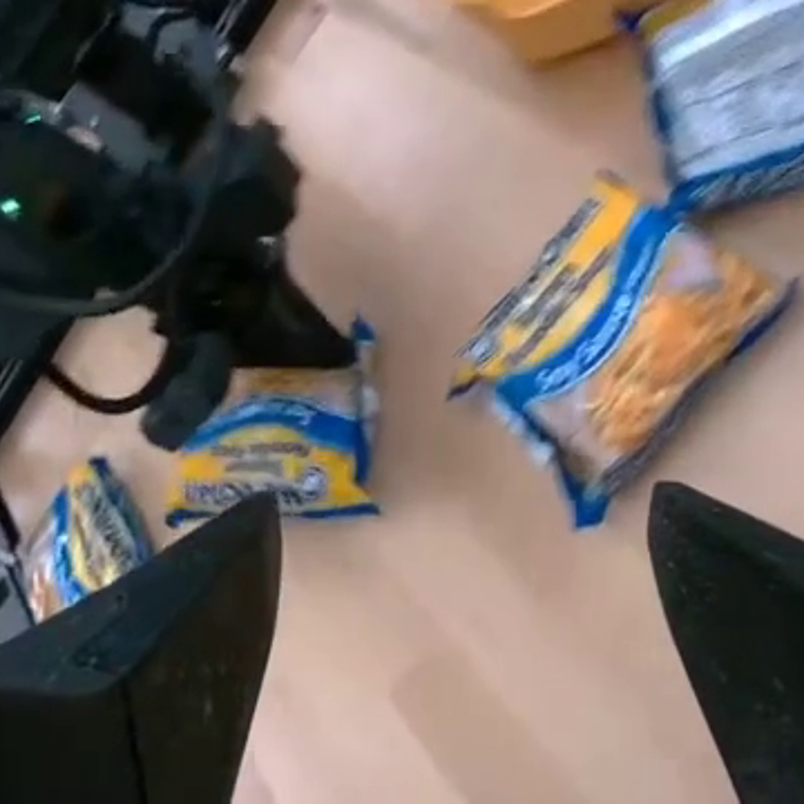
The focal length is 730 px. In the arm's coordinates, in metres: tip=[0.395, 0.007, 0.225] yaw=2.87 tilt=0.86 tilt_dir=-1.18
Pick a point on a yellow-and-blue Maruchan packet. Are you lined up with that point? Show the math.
Yellow-and-blue Maruchan packet: pixel (637, 304)
Where the gripper would land, going straight down: (759, 578)
Error right in the picture ≈ -0.027 m
Error up in the picture ≈ 0.112 m
Picture right, in the arm's axes = (cos(yaw), sin(yaw)) = (cos(2.87), sin(2.87)) = (-0.963, 0.268)
Picture up, in the arm's axes = (-sin(yaw), cos(yaw)) = (-0.268, -0.963)
Move = error right × picture right + error up × picture up = -0.027 × (-0.963, 0.268) + 0.112 × (-0.268, -0.963) = (-0.004, -0.115) m
Target = tip + move = (0.395, 0.007) + (-0.004, -0.115) = (0.391, -0.108) m
Distance to move = √((-0.004)² + (-0.115)²) = 0.115 m
Lined up (within 0.02 m)? 0.115 ≥ 0.02, so no
